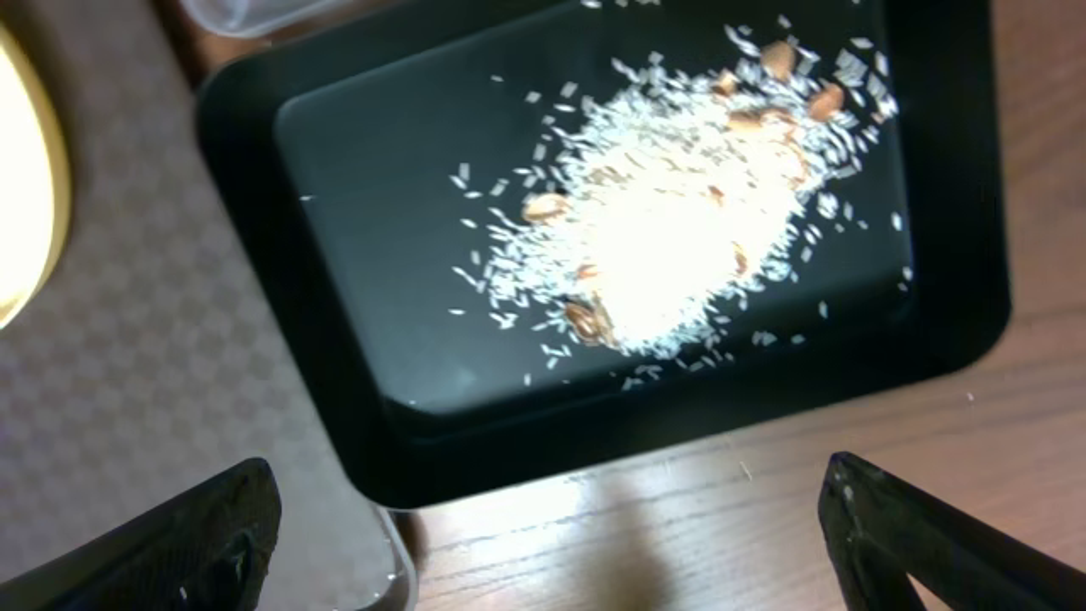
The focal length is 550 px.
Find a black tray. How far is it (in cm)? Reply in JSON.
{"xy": [345, 117], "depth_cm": 22.9}
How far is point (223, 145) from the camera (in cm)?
20.4
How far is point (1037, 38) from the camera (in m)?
0.217
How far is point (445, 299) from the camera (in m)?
0.250
